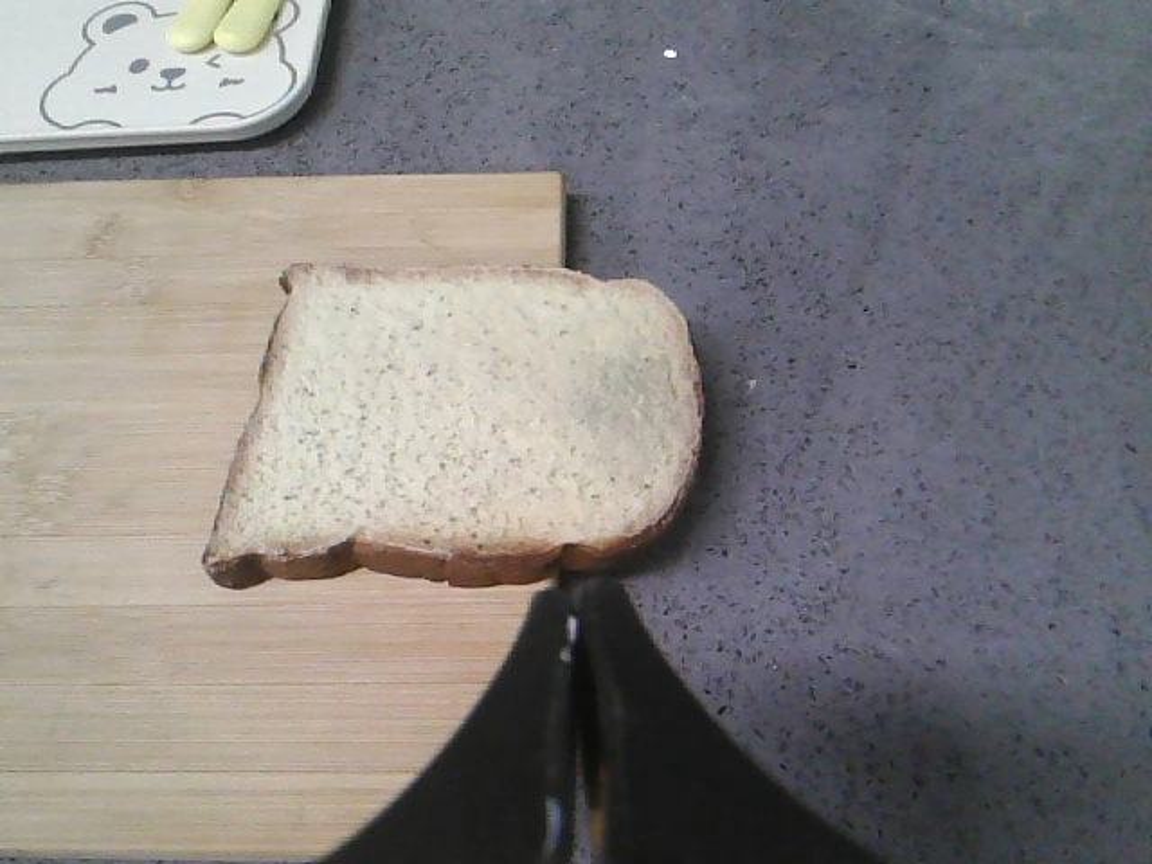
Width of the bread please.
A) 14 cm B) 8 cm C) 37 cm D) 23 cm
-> A) 14 cm
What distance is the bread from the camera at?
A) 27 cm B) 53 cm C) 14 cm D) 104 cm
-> A) 27 cm
